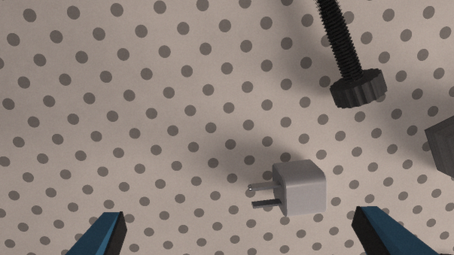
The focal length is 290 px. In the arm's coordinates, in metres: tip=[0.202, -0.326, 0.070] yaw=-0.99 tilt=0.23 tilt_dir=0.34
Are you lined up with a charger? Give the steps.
Charger: pixel (295, 188)
Spot straight below the gripper: (225, 168)
Gap right in the image ~ 0.038 m
Gap up in the image ~ -0.002 m
Image right, in the arm's axes = (cos(yaw), sin(yaw)) = (cos(-0.99), sin(-0.99)) = (0.549, -0.836)
Image up, in the arm's axes = (-sin(yaw), cos(yaw)) = (0.836, 0.549)
Move = gap right * image right + gap up * image up = 0.038 * (0.549, -0.836) + (-0.002) * (0.836, 0.549) = (0.019, -0.033) m
New position = tip + move = (0.202, -0.326) + (0.019, -0.033) = (0.221, -0.359) m
Length of the move = sqrt(0.019**2 + (-0.033)**2) = 0.038 m
Lined up (within 0.02 m)? 0.038 >= 0.02, so no
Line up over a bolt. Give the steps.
Bolt: pixel (354, 79)
Spot straight below the gripper: (225, 168)
Gap right in the image ~ 0.074 m
Gap up in the image ~ 0.059 m
Image right, in the arm's axes = (cos(yaw), sin(yaw)) = (cos(-0.99), sin(-0.99)) = (0.549, -0.836)
Image up, in the arm's axes = (-sin(yaw), cos(yaw)) = (0.836, 0.549)
Move = gap right * image right + gap up * image up = 0.074 * (0.549, -0.836) + 0.059 * (0.836, 0.549) = (0.090, -0.029) m
New position = tip + move = (0.202, -0.326) + (0.090, -0.029) = (0.292, -0.355) m
Length of the move = sqrt(0.090**2 + (-0.029)**2) = 0.095 m
Lined up before the move (within 0.02 m)? 0.095 >= 0.02, so no
